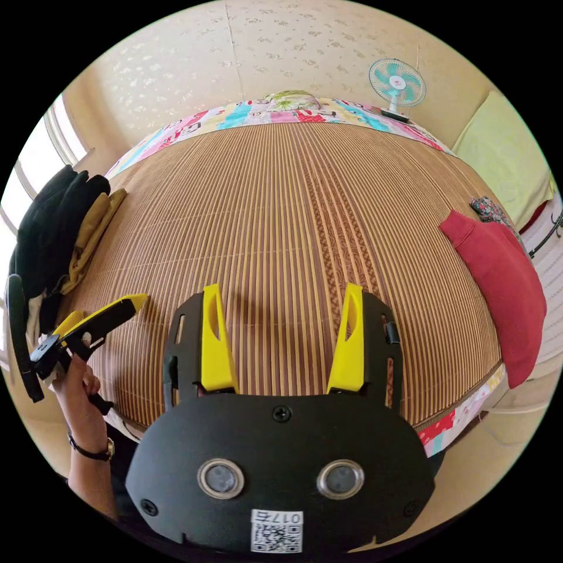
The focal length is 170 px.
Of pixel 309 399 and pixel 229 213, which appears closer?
pixel 309 399

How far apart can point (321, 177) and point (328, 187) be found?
0.103 feet

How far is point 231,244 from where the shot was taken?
202 mm

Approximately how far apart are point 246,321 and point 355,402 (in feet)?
0.430

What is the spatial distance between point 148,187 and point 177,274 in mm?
345

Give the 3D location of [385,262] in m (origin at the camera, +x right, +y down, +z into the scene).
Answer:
(0.127, -0.032, 0.183)

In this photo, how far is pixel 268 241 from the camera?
0.202 metres

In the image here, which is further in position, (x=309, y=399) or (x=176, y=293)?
(x=176, y=293)

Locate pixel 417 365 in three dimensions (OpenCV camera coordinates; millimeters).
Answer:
(148, 85, 135)

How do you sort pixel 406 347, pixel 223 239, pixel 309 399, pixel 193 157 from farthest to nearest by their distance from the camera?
pixel 193 157 > pixel 223 239 > pixel 406 347 > pixel 309 399

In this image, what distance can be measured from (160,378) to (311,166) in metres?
0.409

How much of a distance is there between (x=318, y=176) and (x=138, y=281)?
1.119 ft

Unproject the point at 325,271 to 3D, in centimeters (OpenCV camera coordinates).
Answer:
(4.8, -1.9, 18.1)

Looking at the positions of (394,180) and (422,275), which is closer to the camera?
(422,275)

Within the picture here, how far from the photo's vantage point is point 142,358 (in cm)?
14.6

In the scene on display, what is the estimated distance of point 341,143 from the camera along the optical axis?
0.322 metres

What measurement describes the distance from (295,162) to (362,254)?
0.790 ft

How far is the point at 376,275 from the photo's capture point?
177mm

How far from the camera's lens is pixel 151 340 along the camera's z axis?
15.6cm

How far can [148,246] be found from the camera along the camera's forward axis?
21.6cm

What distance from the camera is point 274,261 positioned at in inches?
7.49

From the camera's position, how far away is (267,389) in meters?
0.136

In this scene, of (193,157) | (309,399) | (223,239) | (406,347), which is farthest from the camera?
(193,157)
